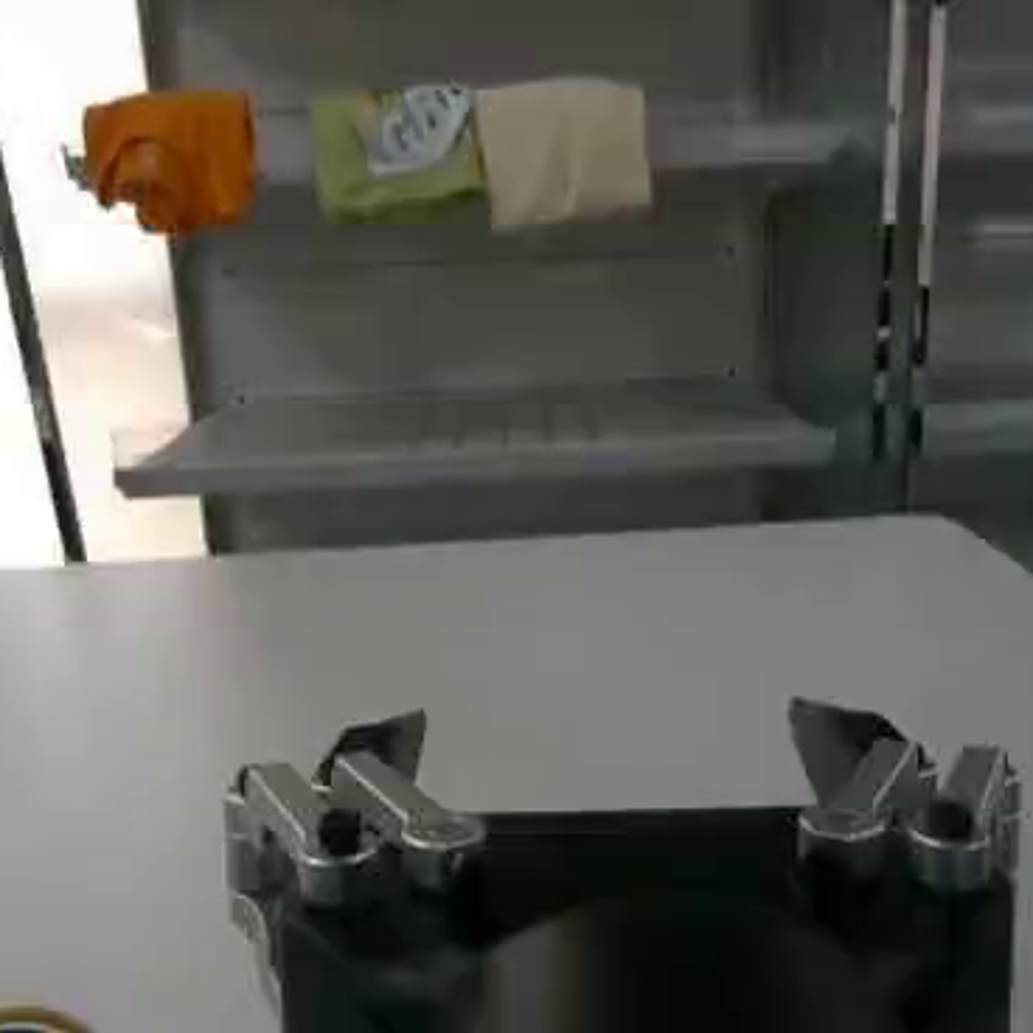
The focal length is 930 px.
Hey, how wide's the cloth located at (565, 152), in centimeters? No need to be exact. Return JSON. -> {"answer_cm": 18}
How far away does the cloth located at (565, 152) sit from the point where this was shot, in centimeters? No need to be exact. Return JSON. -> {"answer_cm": 106}
